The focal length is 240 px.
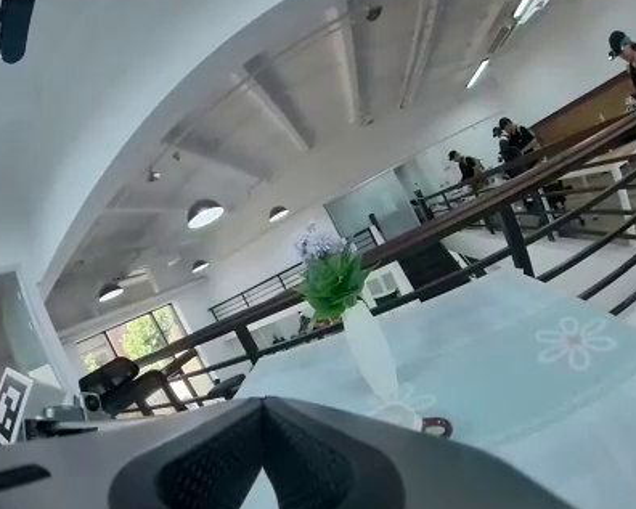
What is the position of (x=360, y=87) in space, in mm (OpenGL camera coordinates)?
(918, 3146, -4249)

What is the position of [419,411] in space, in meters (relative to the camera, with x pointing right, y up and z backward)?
(0.198, -0.279, -0.393)

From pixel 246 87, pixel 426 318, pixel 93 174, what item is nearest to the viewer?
pixel 426 318

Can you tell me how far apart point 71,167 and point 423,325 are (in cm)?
237.7

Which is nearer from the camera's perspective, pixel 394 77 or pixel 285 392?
pixel 285 392

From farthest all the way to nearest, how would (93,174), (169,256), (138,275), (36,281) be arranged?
(169,256) → (138,275) → (36,281) → (93,174)

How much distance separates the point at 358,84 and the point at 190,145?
3.21 meters

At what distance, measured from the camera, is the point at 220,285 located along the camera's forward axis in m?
5.28

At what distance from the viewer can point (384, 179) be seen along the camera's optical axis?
18.585ft

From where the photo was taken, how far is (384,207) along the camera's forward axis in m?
5.71

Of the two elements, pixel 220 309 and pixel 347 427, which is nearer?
pixel 347 427

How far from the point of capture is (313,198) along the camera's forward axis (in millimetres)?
5463

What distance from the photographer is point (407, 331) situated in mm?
717

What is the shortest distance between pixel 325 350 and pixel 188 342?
0.89 m

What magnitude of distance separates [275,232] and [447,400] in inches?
201.14

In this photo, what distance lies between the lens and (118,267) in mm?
3859

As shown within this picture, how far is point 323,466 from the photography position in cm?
6.3

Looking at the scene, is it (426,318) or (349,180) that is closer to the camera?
(426,318)

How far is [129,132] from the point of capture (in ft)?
3.50

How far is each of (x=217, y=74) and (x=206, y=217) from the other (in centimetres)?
208.4

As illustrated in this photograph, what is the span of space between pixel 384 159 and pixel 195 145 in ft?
13.55

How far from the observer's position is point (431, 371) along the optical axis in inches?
19.40

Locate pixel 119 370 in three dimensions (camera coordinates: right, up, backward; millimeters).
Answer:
(-1062, -640, -955)
